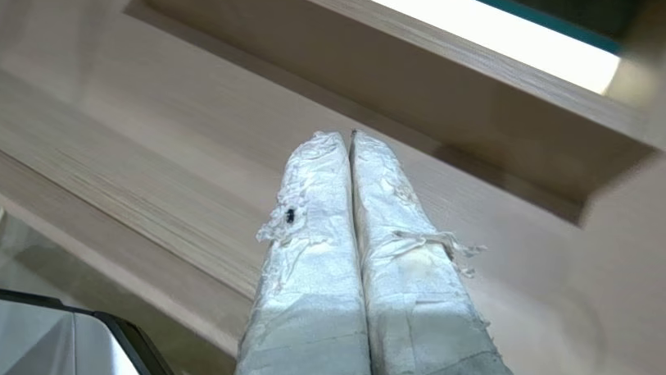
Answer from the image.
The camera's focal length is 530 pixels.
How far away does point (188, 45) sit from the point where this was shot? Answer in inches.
18.6 inches

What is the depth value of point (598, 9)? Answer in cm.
49.7 centimeters

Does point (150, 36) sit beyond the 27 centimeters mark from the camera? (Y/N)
Y

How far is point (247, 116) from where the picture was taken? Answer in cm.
45.0 centimeters

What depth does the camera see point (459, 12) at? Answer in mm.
504 millimeters

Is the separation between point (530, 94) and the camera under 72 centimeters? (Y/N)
Y

